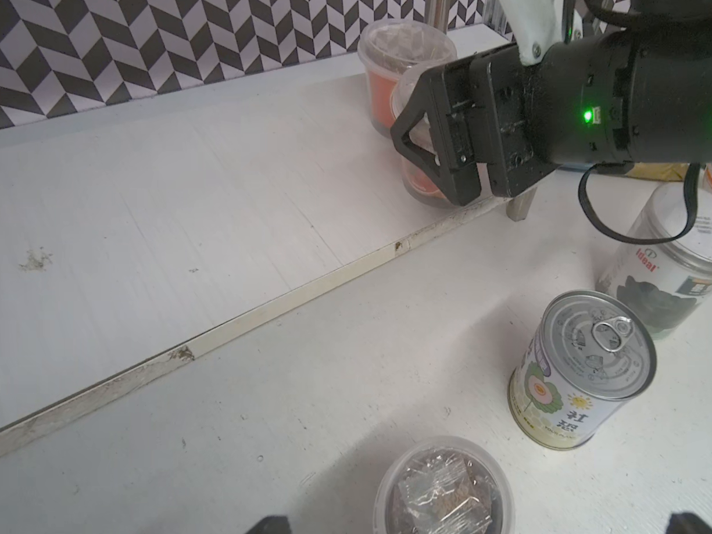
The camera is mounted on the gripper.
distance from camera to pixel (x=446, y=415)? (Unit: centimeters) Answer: I'd say 27 centimeters.
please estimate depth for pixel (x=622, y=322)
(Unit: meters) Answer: It's about 0.21 meters away.
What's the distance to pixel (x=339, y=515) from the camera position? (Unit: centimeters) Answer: Approximately 23 centimeters.
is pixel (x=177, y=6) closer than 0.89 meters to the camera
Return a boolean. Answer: true
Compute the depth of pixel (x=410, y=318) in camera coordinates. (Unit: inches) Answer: Maybe 13 inches.
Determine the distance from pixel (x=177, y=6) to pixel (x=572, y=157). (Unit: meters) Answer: approx 0.46 meters
